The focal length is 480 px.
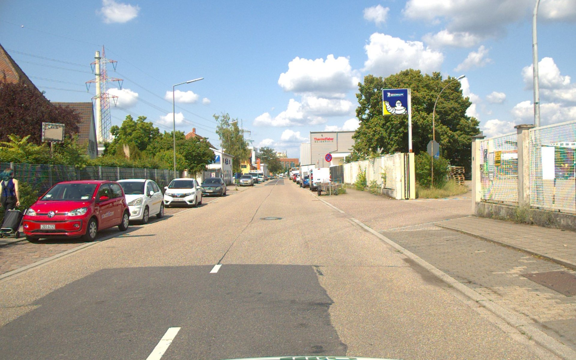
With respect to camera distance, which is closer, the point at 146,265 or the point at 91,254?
the point at 146,265

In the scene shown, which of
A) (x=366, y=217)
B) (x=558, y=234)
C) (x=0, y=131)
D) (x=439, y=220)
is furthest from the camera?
(x=0, y=131)

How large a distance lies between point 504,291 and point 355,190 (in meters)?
29.9

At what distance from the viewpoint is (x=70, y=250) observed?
1095 centimetres

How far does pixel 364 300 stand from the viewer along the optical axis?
237 inches

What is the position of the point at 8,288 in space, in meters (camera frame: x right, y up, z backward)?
(-4.32, -1.61, -7.36)

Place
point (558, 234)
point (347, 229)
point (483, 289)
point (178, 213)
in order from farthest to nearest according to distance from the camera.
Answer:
point (178, 213)
point (347, 229)
point (558, 234)
point (483, 289)

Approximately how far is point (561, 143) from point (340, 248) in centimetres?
567

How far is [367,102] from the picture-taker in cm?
5774

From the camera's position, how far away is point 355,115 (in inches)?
2268

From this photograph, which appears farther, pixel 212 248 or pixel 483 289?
pixel 212 248

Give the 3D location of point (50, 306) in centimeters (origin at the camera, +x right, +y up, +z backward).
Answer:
(-307, -156, -613)

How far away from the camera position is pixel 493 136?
48.8 feet

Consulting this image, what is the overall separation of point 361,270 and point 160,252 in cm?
456

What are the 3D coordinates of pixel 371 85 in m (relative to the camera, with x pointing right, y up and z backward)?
(8.83, 9.87, -54.54)

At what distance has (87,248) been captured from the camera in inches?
447

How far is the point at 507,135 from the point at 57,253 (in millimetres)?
12114

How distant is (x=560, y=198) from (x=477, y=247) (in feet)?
10.6

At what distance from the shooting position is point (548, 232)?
1059cm

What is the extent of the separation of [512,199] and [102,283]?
11.1 meters

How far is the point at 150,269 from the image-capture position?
27.2 feet

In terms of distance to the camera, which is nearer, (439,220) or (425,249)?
(425,249)

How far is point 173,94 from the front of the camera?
38169 mm
